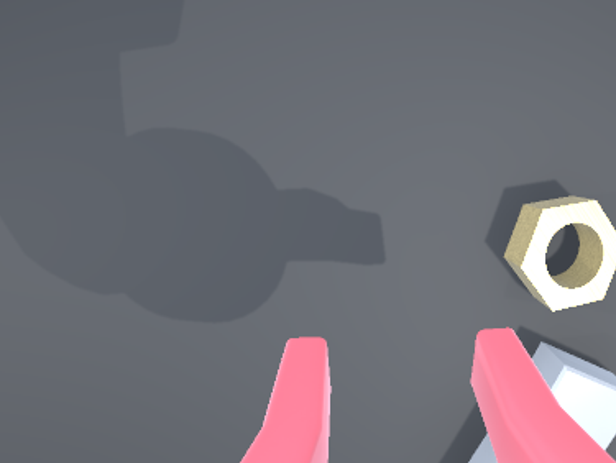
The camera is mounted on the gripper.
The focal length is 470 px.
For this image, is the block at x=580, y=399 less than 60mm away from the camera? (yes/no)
no
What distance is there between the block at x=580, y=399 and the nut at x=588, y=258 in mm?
56mm
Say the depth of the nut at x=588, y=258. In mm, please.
160mm
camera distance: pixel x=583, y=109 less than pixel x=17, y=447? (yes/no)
yes
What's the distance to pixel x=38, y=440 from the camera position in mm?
208mm
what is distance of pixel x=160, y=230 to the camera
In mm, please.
184mm
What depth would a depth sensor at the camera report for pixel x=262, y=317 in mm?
186mm
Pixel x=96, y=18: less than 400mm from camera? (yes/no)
yes
